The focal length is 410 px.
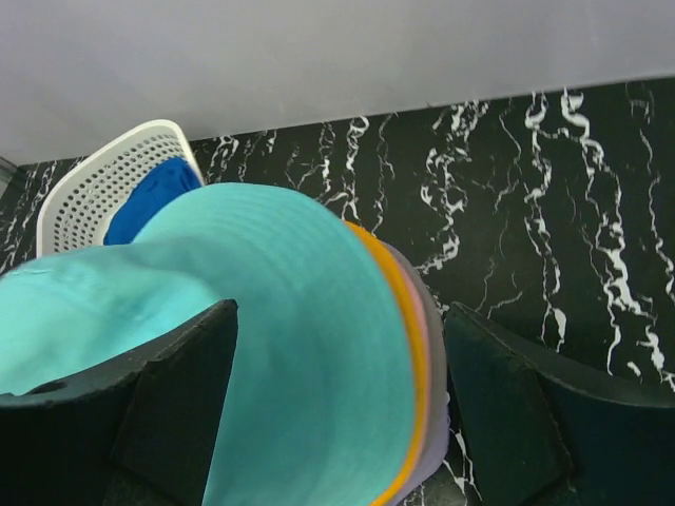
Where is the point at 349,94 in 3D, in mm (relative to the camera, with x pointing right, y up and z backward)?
(10, 212, -535)

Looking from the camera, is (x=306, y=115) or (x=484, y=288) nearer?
(x=484, y=288)

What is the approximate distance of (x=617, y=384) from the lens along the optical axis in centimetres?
7.7

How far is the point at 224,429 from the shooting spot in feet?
0.529

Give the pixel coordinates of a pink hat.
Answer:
(427, 327)

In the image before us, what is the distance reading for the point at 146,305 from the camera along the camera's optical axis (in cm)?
16.6

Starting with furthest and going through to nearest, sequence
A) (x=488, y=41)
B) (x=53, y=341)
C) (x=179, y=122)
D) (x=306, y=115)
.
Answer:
(x=179, y=122) → (x=306, y=115) → (x=488, y=41) → (x=53, y=341)

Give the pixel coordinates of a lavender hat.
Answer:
(435, 453)

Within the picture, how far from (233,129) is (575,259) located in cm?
49.5

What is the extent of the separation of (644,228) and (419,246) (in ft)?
0.691

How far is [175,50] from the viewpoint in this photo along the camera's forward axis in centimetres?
50.5

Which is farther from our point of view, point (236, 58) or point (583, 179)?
point (236, 58)

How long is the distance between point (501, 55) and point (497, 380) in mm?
459

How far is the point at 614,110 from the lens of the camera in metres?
0.443

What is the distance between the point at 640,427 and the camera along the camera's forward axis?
0.167 feet

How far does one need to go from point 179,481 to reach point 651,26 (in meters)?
0.538

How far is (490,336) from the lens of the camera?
106mm

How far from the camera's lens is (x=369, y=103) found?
54.5cm

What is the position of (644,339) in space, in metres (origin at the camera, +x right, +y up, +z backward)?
(0.254, -0.069, -0.342)
